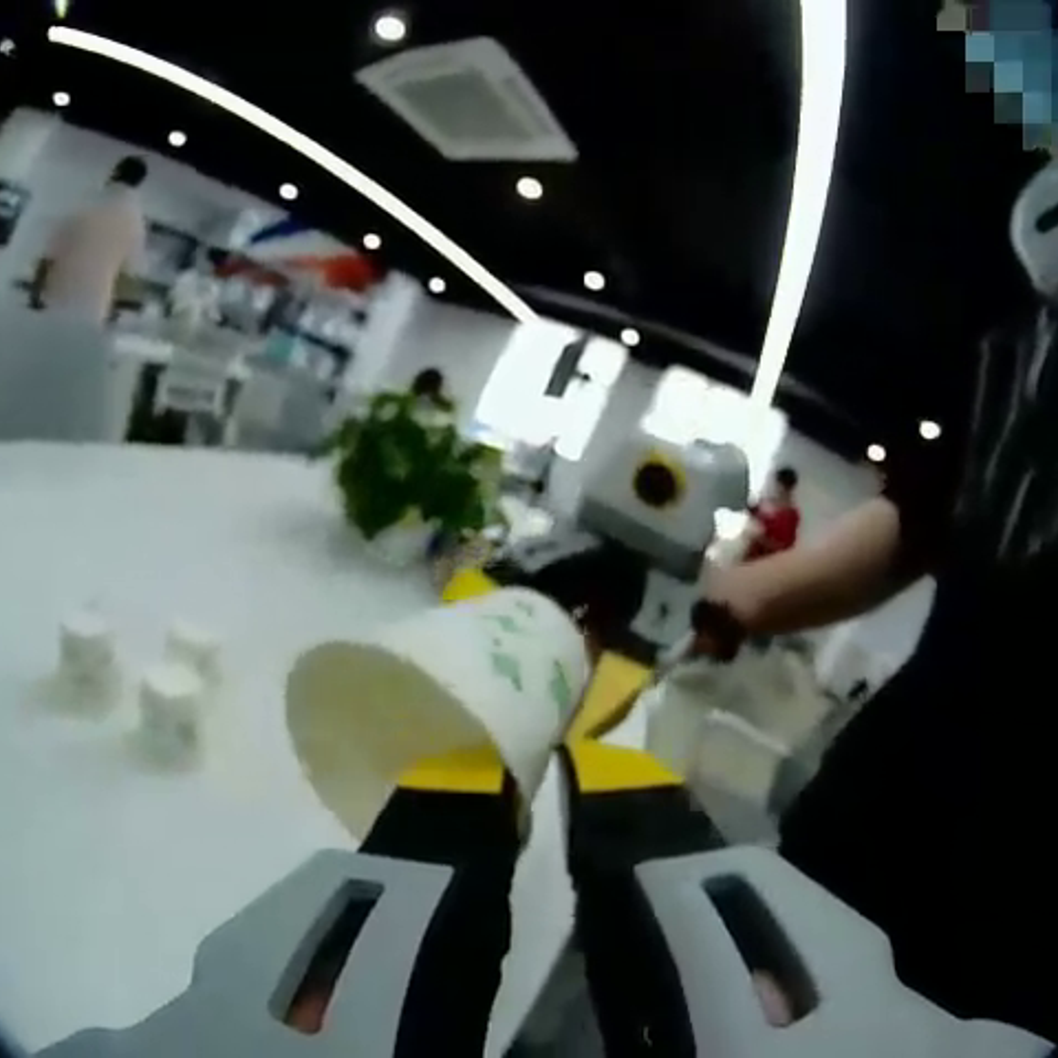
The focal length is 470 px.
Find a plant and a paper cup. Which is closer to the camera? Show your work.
Plant: at (406, 463), depth: about 73.8 cm
Paper cup: at (466, 699), depth: about 9.1 cm
Depths: 9.1 < 73.8
Answer: paper cup
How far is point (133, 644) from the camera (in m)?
0.358
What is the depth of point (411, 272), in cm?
579.0
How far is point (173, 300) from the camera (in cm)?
320.1
